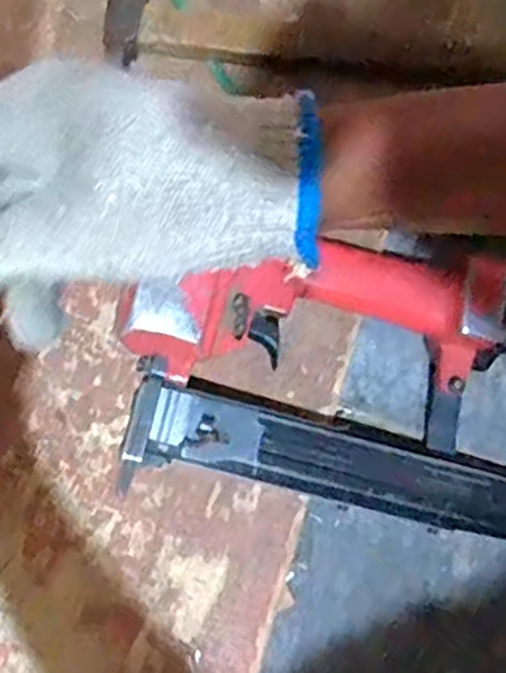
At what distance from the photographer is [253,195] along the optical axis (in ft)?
0.73

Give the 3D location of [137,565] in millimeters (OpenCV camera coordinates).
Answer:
(-74, 145, 471)

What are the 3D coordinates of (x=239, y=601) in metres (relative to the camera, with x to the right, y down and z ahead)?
(-0.009, 0.167, 0.475)

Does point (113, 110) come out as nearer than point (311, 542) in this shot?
Yes

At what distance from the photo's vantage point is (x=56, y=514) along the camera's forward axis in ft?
1.53

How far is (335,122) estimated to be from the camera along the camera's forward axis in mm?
541

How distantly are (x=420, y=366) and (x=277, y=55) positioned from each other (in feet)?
0.79

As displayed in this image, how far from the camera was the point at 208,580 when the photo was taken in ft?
1.55

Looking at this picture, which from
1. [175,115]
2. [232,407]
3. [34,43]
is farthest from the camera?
[34,43]

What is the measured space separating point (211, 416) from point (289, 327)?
0.08 metres

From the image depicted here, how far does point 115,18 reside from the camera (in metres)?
0.50

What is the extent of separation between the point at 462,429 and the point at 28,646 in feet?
1.04

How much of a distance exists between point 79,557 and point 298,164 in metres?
0.33

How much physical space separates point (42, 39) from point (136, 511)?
35.4 cm

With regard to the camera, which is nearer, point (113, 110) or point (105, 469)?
point (113, 110)

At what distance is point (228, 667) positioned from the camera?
46.7cm

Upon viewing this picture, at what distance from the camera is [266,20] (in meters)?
0.53

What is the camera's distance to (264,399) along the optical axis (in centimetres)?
49.4

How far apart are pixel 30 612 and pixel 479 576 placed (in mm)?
290

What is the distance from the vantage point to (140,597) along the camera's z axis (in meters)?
0.47

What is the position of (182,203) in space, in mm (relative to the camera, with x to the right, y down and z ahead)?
(-21, -40, 219)

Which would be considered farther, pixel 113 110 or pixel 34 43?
pixel 34 43

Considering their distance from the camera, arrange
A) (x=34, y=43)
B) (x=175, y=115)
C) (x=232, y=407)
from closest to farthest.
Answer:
1. (x=175, y=115)
2. (x=232, y=407)
3. (x=34, y=43)
